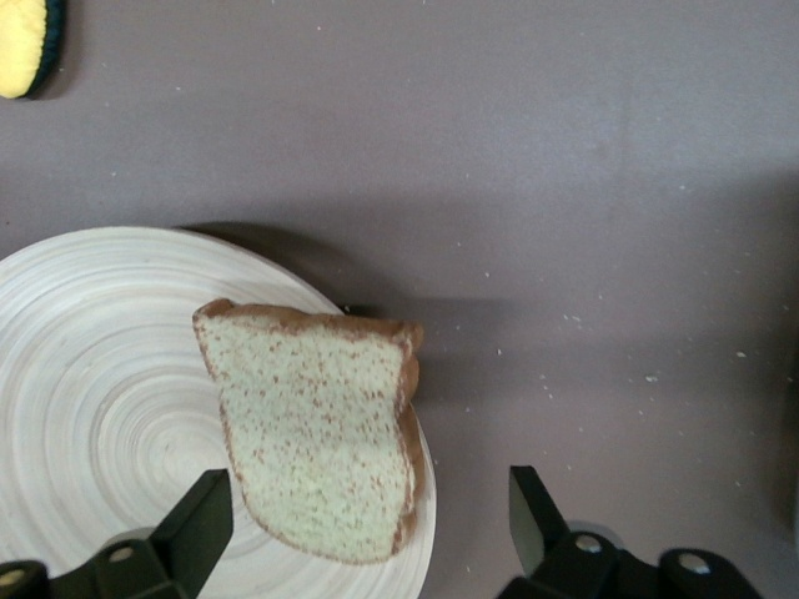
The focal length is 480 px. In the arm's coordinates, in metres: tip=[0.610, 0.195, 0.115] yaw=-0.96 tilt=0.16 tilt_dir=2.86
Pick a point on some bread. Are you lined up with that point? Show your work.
Bread: at (317, 387)
Spot straight below the gripper: (390, 412)
Offset right in the picture ≈ -0.036 m
Offset up in the picture ≈ 0.007 m
Picture right, in the arm's axes = (cos(yaw), sin(yaw)) = (cos(-0.96), sin(-0.96)) = (0.574, -0.819)
Picture up, in the arm's axes = (-sin(yaw), cos(yaw)) = (0.819, 0.574)
Move = offset right · picture right + offset up · picture up = -0.036 · (0.574, -0.819) + 0.007 · (0.819, 0.574) = (-0.015, 0.034) m
New position = tip + move = (0.610, 0.195) + (-0.015, 0.034) = (0.595, 0.229) m
Length of the move = √((-0.015)² + 0.034²) = 0.037 m
Lined up (within 0.02 m)? 0.037 ≥ 0.02, so no
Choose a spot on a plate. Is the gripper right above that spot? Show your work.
Plate: at (109, 417)
Spot straight below the gripper: (390, 412)
Offset right in the picture ≈ -0.183 m
Offset up in the picture ≈ -0.037 m
Picture right, in the arm's axes = (cos(yaw), sin(yaw)) = (cos(-0.96), sin(-0.96)) = (0.574, -0.819)
Picture up, in the arm's axes = (-sin(yaw), cos(yaw)) = (0.819, 0.574)
Move = offset right · picture right + offset up · picture up = -0.183 · (0.574, -0.819) + (-0.037) · (0.819, 0.574) = (-0.135, 0.129) m
New position = tip + move = (0.610, 0.195) + (-0.135, 0.129) = (0.475, 0.324) m
Length of the move = √((-0.135)² + 0.129²) = 0.187 m
Lined up (within 0.02 m)? 0.187 ≥ 0.02, so no
